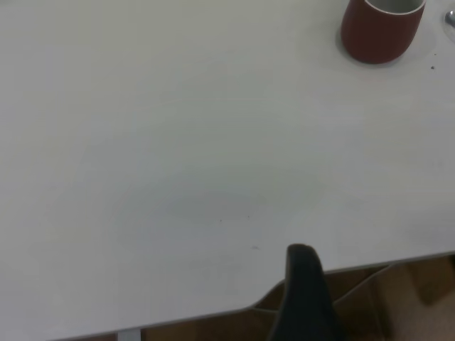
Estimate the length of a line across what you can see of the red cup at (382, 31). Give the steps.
Actual span: about 9.0 cm
Edges: (340, 31), (416, 31)
Apparent span = 416 - 340 = 76 px
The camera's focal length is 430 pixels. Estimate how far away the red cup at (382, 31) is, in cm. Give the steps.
Depth = focal length * actual span / apparent span = 430 * 9.0 / 76 = 50.9 cm
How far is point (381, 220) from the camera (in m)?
0.480
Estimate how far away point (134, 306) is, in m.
0.437
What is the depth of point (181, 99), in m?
0.541
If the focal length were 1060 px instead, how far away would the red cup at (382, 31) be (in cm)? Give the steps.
Depth = focal length * actual span / apparent span = 1060 * 9.0 / 76 = 125.5 cm
